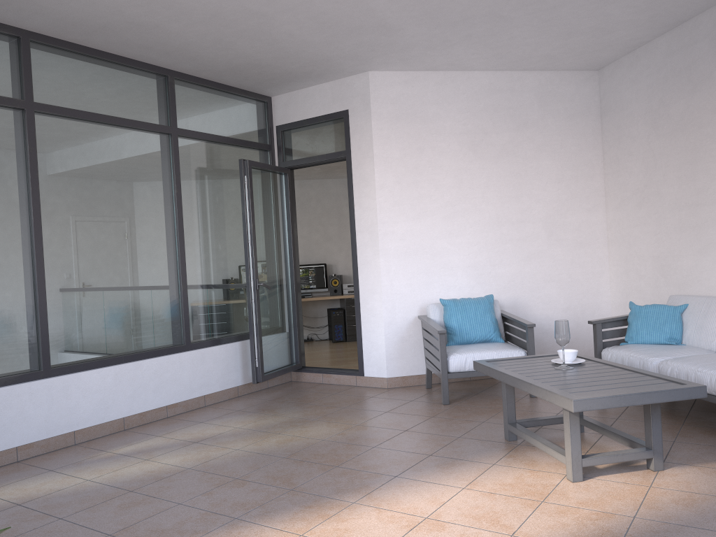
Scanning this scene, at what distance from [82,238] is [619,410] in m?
4.10

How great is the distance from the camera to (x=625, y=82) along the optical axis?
5.65 m

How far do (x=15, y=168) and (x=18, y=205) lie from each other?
25 cm

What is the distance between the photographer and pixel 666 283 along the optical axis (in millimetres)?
5275

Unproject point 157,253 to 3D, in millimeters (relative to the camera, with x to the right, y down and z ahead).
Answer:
(-1651, -124, 5110)

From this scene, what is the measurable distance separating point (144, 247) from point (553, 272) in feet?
12.3

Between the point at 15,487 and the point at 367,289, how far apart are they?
318 centimetres

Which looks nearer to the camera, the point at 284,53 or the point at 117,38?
the point at 117,38

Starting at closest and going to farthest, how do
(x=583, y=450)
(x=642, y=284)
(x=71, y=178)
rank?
(x=583, y=450)
(x=71, y=178)
(x=642, y=284)

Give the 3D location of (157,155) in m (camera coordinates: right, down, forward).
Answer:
(-1.66, -0.94, 5.15)

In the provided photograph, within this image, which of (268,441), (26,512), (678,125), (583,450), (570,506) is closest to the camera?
(570,506)

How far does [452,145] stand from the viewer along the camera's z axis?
5.79 meters

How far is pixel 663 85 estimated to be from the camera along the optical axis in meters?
5.16

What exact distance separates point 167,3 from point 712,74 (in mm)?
3931

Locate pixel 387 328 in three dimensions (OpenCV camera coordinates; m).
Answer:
(0.27, 0.55, 5.67)

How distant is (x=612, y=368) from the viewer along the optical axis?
11.8ft

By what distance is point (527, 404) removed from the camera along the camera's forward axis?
4.77 meters

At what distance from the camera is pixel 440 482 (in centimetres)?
322

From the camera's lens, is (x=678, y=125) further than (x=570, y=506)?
Yes

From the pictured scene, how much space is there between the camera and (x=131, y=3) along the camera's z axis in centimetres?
395

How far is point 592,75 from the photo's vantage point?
6048 millimetres

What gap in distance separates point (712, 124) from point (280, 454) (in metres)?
3.95

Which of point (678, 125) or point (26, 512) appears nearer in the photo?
point (26, 512)
